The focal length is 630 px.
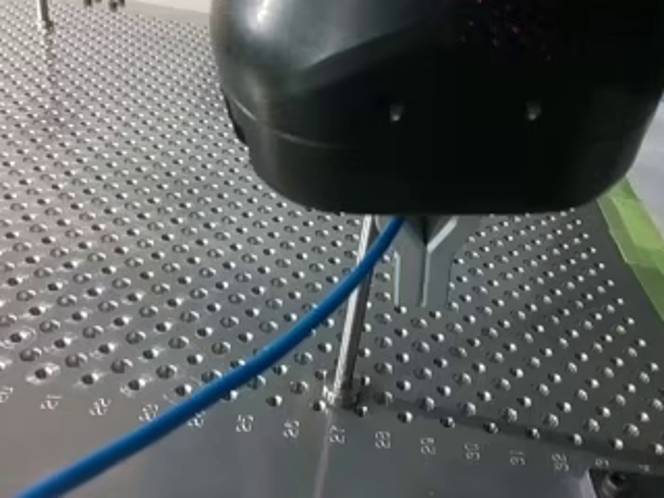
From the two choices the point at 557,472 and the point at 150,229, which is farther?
the point at 150,229

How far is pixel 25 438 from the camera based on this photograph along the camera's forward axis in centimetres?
25.2

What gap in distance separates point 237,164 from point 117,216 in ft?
0.364

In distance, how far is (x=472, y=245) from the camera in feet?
1.382

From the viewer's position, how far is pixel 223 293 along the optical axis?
34.4 cm

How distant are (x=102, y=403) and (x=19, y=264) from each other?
115 millimetres

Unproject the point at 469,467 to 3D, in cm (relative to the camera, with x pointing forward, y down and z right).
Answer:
(26.3, 9.3, 5.9)

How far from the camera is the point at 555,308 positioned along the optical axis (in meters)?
0.372

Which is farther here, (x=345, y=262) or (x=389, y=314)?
(x=345, y=262)

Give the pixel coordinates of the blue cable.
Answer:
[239, 378]

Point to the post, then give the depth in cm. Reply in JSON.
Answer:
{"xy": [349, 335], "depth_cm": 27.0}

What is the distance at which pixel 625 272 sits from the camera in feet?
1.369

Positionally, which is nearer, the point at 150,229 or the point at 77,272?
the point at 77,272

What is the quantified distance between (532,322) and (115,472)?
231 millimetres

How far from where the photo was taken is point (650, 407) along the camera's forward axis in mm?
307

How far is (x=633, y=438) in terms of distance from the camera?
288 mm

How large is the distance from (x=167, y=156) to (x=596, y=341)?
32.3 cm

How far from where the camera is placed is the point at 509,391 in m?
0.305

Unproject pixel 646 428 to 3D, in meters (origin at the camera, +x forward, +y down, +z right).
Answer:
(0.295, 0.087, 0.152)
